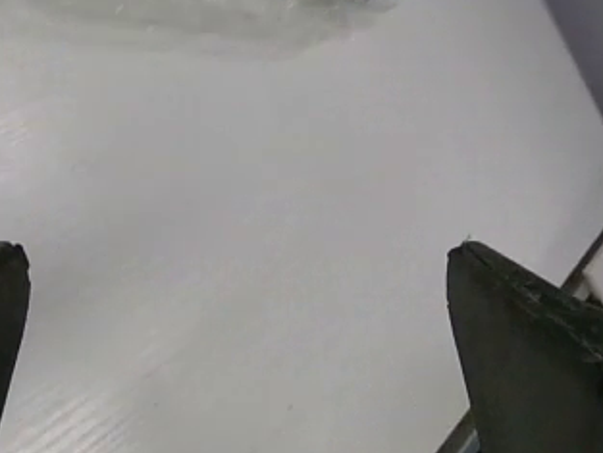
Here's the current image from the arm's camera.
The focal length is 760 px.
Q: Depth of the surface at (31, 133) from the viewer?
A. 0.16m
B. 1.01m
C. 0.30m
D. 0.55m
A: C
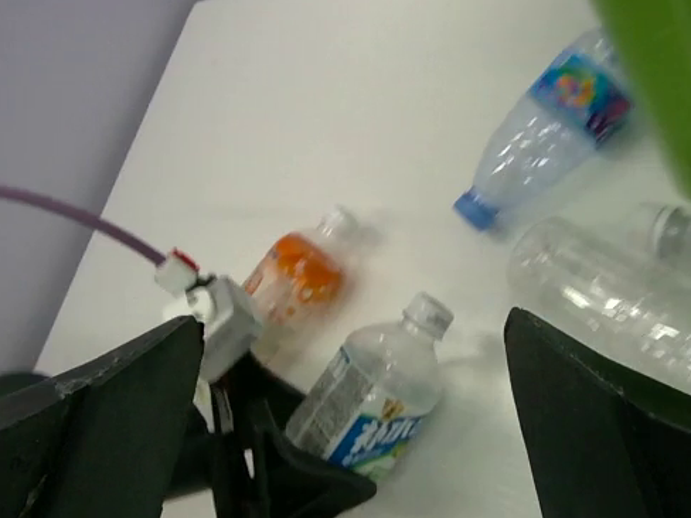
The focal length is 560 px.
Q: Depth of the surface at (147, 146) from the viewer?
A. 1.50m
B. 0.44m
C. 0.82m
A: C
